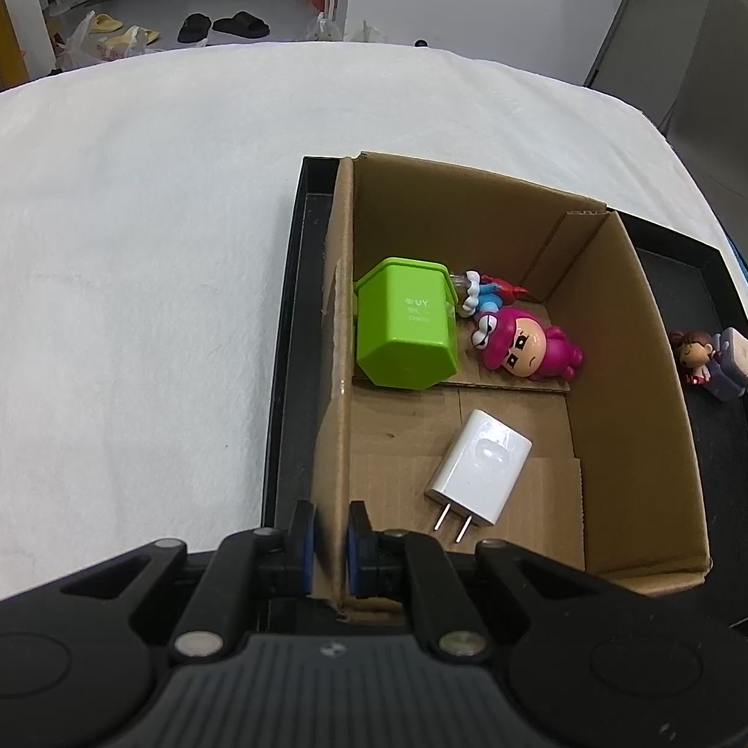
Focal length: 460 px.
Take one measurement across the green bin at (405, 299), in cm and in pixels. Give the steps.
Real size ~ 6.7 cm
Edges: (405, 258), (405, 388)
Size in the image = 388 - 258 = 130 px
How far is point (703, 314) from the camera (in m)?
0.32
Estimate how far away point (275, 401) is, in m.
0.26
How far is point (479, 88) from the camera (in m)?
0.43
